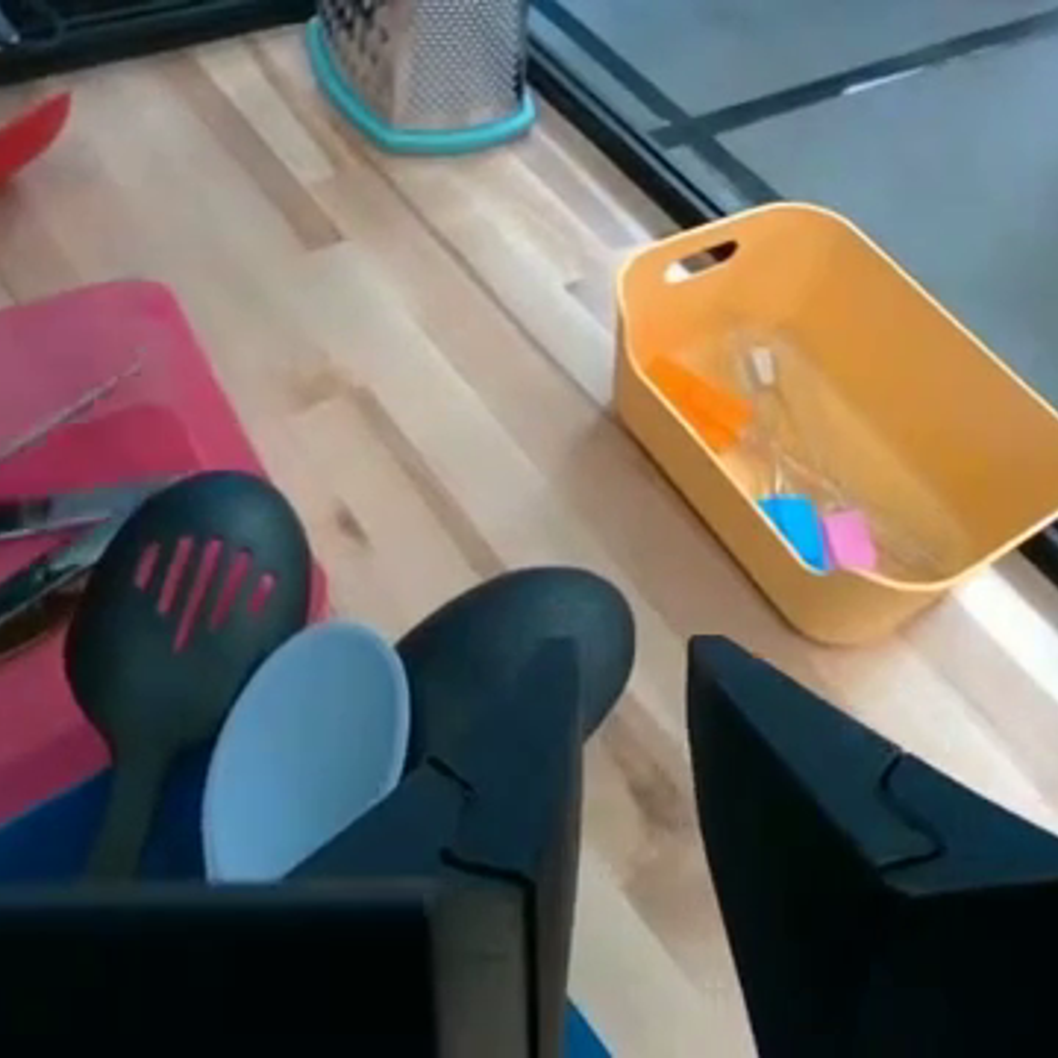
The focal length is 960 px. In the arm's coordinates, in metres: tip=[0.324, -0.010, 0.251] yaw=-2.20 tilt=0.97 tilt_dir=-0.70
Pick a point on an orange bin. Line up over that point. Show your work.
Orange bin: pixel (1006, 442)
Where the gripper would land: (513, 1023)
Offset right in the image: about 0.217 m
Offset up in the image: about 0.239 m
Image right, in the arm's axes = (cos(yaw), sin(yaw)) = (cos(-2.20), sin(-2.20)) = (-0.589, -0.808)
Image up, in the arm's axes = (-sin(yaw), cos(yaw)) = (0.808, -0.589)
Move = offset right * image right + offset up * image up = 0.217 * (-0.589, -0.808) + 0.239 * (0.808, -0.589) = (0.065, -0.316) m
New position = tip + move = (0.324, -0.010) + (0.065, -0.316) = (0.389, -0.326) m
Length of the move = sqrt(0.065^2 + (-0.316)^2) = 0.323 m
Lined up to begin with (within 0.02 m)? 0.323 >= 0.02, so no
